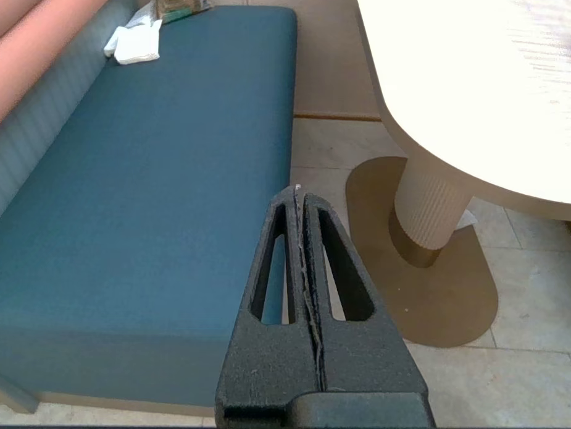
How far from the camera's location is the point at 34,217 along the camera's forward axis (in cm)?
67.2

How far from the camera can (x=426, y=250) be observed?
3.766 feet

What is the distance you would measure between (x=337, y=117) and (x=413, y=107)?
4.439 feet

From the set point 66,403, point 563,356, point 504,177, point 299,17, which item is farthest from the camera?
point 299,17

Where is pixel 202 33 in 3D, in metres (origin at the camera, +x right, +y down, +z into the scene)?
(-0.243, -0.530, 1.169)

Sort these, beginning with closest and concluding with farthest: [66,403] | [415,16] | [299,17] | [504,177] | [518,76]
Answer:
1. [504,177]
2. [518,76]
3. [415,16]
4. [66,403]
5. [299,17]

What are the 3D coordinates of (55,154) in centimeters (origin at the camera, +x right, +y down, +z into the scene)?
(-46.4, -12.2, 78.6)

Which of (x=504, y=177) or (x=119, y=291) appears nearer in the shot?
(x=504, y=177)

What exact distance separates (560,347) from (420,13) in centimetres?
96.7

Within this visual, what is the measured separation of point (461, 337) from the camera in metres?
1.086

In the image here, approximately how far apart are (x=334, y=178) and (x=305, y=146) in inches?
8.32

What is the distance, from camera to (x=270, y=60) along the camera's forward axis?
1.068 metres

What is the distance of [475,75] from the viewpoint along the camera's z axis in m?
0.489

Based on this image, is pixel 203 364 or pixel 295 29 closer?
pixel 203 364

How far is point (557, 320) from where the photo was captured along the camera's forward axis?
115.0 cm

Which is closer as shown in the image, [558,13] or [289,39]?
[558,13]

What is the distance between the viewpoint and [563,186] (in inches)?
14.32

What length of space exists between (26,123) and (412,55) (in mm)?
697

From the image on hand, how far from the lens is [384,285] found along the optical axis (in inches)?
45.92

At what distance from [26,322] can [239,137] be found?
1.669 feet

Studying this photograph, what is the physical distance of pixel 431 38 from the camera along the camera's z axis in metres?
0.553

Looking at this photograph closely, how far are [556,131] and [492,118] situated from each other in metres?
0.060

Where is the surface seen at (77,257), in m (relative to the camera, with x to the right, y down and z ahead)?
(-0.330, 0.068, 0.619)
